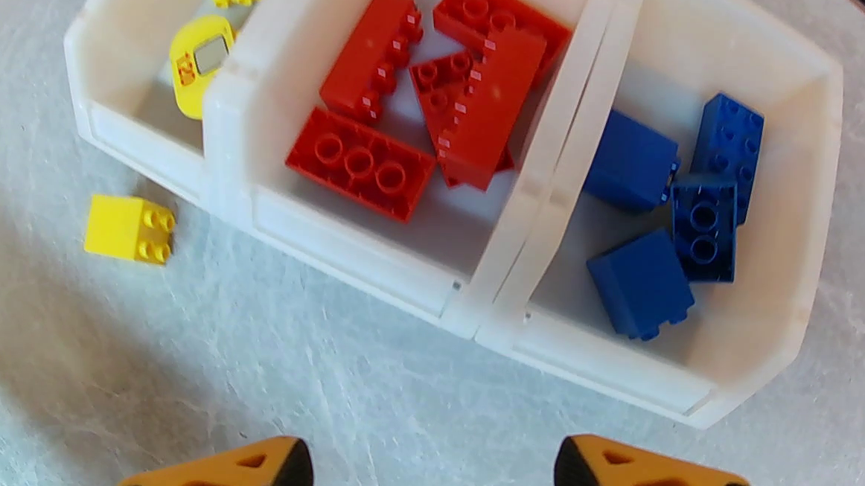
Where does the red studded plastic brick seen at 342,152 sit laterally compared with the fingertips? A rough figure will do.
4 centimetres left

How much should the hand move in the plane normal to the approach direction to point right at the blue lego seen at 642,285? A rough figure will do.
9 centimetres right / 4 centimetres down

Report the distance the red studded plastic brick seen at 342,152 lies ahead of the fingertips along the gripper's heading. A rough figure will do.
~15 centimetres

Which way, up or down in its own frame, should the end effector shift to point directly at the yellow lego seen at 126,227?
Down

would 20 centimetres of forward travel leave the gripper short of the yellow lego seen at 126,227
No

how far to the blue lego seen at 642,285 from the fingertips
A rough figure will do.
~14 centimetres

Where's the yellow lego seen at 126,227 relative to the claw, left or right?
Left

